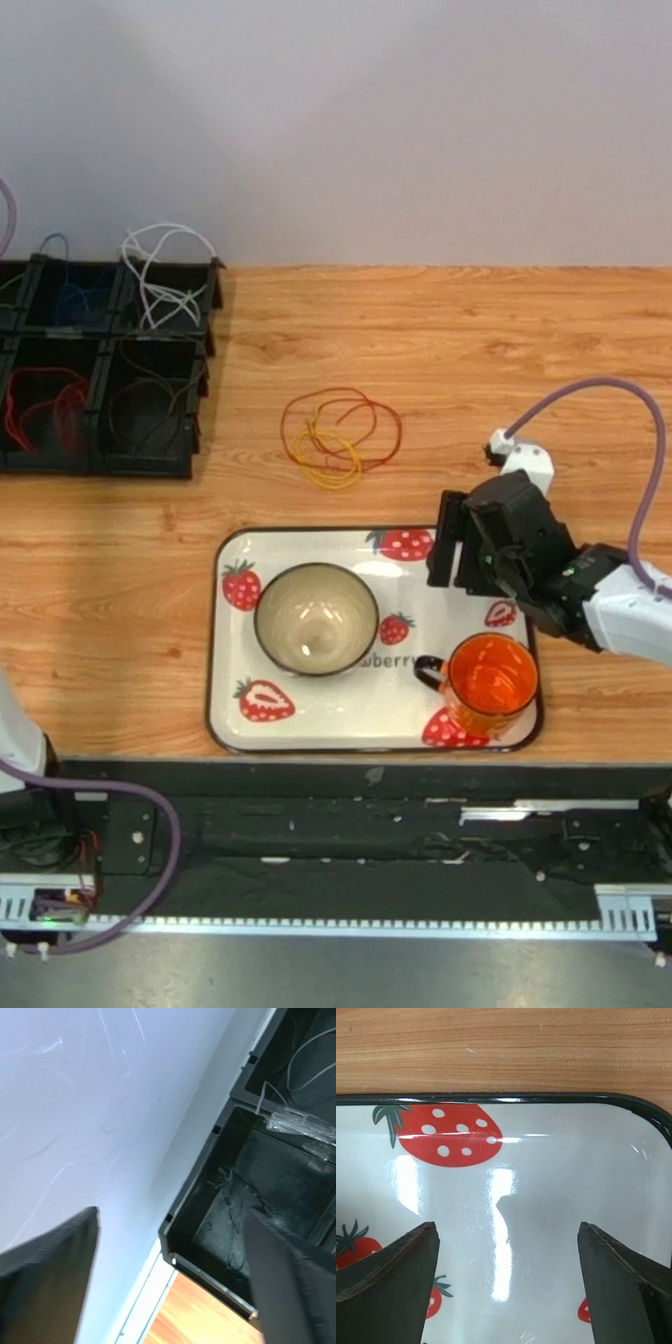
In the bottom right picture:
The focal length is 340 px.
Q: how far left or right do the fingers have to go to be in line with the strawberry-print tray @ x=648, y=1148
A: Estimate: 2.7 in to the right.
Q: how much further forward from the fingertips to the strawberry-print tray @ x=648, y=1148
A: 1.5 in from the fingertips.
